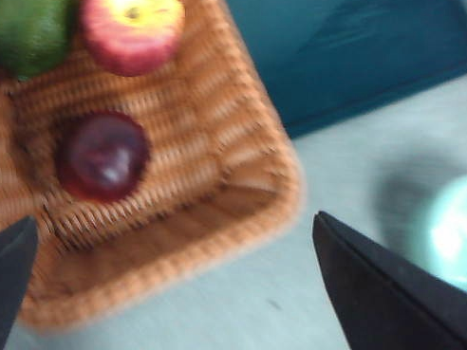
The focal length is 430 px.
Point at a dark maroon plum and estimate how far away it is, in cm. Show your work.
Position in the image: (103, 150)
Edge pixels: (96, 200), (109, 111)
Size in pixels = sqrt((109 - 96)^2 + (200 - 111)^2) = 90 px
Actual size: about 5.5 cm
Depth = focal length * actual size / size in pixels = 430 * 5.5 / 90 = 26.3 cm
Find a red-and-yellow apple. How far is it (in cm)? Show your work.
Position in the image: (133, 12)
Edge pixels: (83, 32), (184, 12)
Size in pixels = sqrt((184 - 83)^2 + (32 - 12)^2) = 103 px
Actual size: about 6.8 cm
Depth = focal length * actual size / size in pixels = 430 * 6.8 / 103 = 28.4 cm
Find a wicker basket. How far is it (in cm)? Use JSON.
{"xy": [217, 193], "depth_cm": 32.2}
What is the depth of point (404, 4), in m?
0.409
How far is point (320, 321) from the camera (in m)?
0.321
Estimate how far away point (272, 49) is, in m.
0.371
